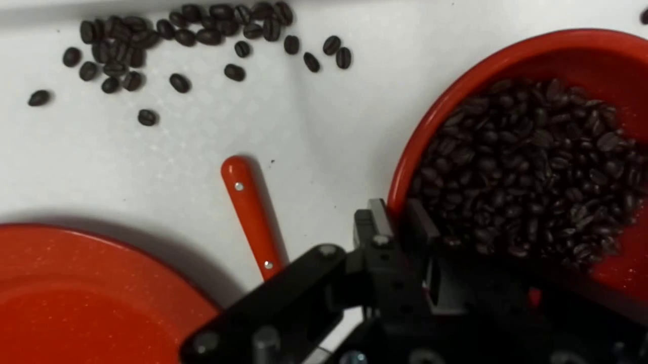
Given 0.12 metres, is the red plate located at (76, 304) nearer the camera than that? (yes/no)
no
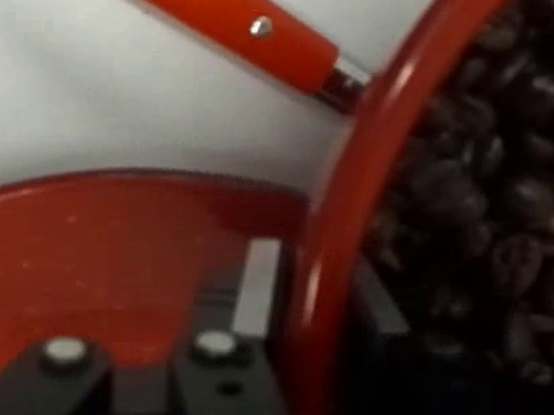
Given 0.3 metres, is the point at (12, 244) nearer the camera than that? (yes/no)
yes
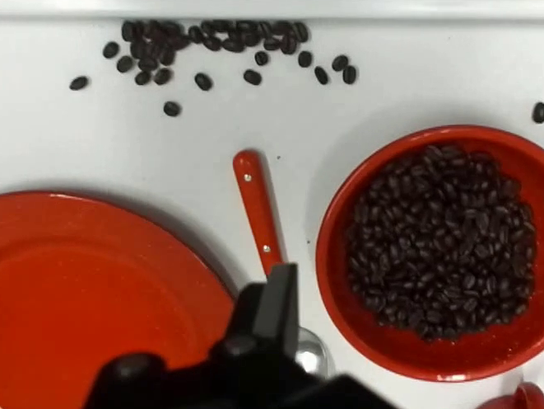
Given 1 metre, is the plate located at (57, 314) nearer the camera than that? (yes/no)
yes
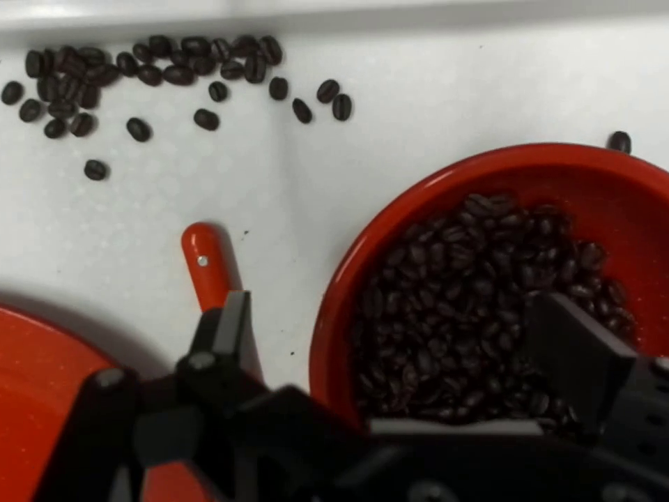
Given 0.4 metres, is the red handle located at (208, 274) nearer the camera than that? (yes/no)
yes
